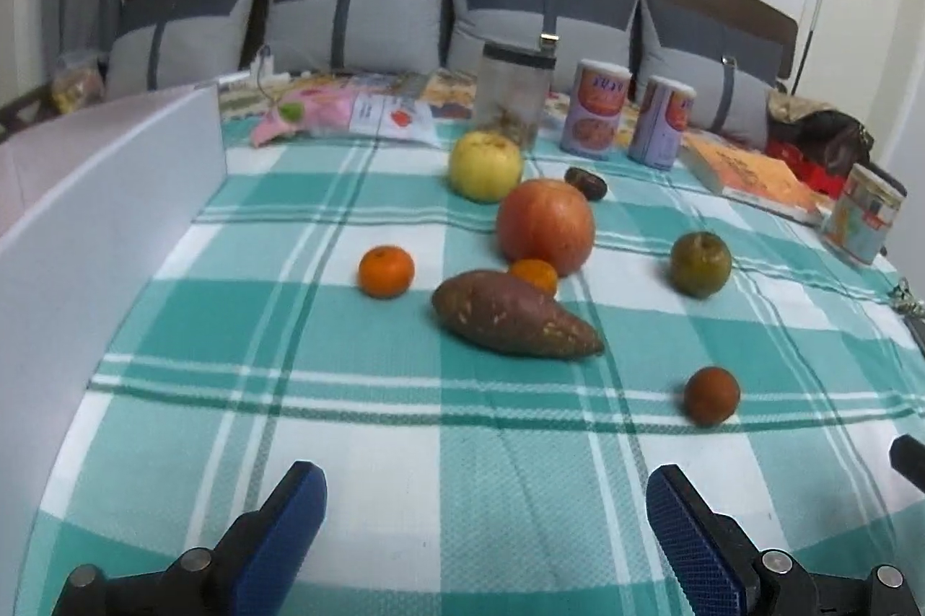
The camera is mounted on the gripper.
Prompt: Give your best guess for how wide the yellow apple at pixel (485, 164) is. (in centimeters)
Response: around 6.2 cm

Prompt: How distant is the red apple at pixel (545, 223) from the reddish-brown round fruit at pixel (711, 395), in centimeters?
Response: around 14.2 cm

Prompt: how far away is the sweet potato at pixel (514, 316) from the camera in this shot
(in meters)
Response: around 0.220 m

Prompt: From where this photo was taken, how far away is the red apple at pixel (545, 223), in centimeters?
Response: around 26.7 cm

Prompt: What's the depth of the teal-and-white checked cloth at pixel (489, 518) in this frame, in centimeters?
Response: around 17.1 cm

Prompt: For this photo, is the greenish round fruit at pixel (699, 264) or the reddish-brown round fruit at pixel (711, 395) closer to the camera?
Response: the reddish-brown round fruit

